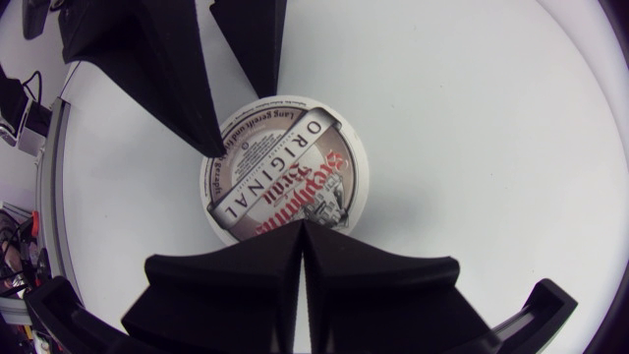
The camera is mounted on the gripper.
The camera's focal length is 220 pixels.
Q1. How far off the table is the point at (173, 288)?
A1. Its height is 2.8 inches.

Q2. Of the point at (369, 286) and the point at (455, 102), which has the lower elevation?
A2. It's the point at (455, 102).

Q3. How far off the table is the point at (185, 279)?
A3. Its height is 2.8 inches.

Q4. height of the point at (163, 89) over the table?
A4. Its height is 3.0 inches.

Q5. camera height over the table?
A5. It's 4.7 inches up.

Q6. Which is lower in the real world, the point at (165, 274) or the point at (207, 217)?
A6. It's the point at (207, 217).

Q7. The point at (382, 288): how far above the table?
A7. It's 2.5 inches up.

